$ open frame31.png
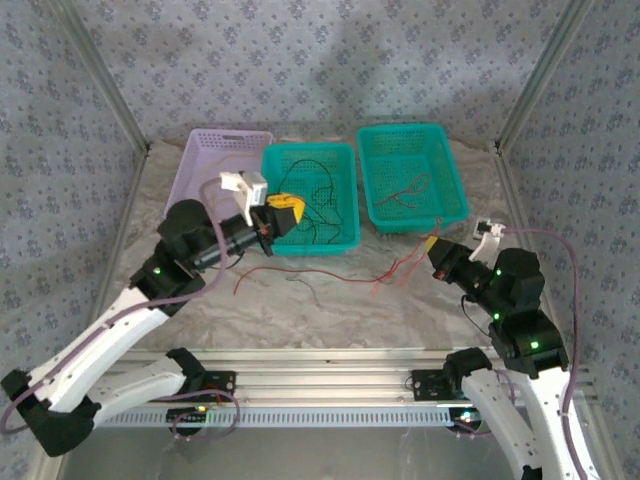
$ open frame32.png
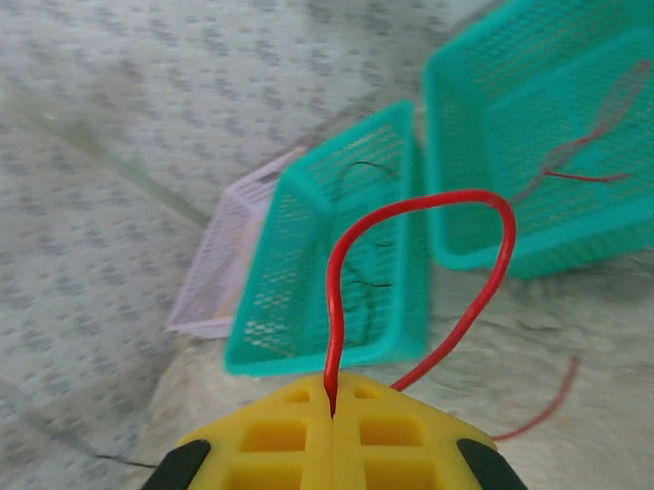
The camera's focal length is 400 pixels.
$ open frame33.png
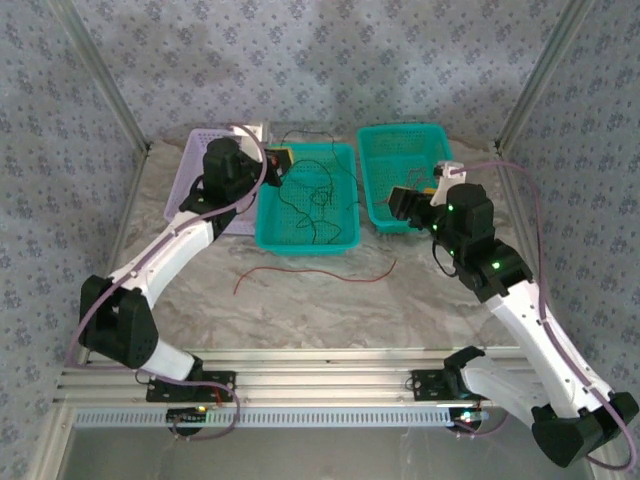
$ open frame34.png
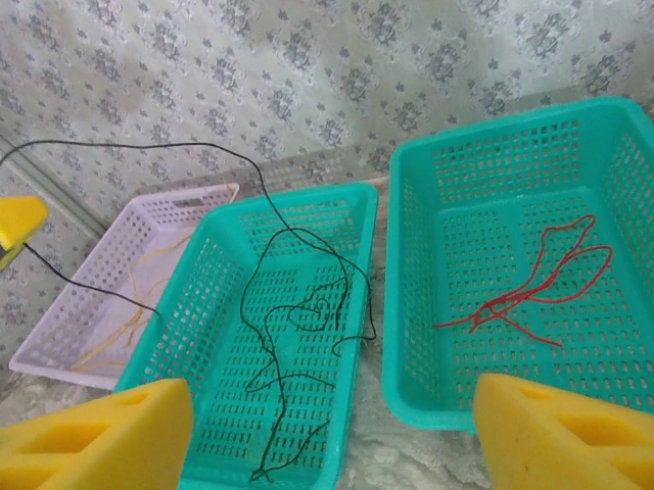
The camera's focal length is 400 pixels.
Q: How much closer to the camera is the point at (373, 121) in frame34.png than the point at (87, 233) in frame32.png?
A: 10.4 inches
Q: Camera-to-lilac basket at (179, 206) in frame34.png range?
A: 28.2 inches
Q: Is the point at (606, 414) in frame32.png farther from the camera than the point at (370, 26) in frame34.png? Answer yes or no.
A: no
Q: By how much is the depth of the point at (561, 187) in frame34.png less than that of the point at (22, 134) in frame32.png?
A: 12.1 inches
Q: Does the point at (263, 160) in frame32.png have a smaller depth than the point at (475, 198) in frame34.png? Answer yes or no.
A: no
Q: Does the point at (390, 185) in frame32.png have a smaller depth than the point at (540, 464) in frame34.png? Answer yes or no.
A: no
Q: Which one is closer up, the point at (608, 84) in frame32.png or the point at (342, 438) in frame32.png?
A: the point at (342, 438) in frame32.png
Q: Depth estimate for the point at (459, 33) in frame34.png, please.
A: 18.2 inches
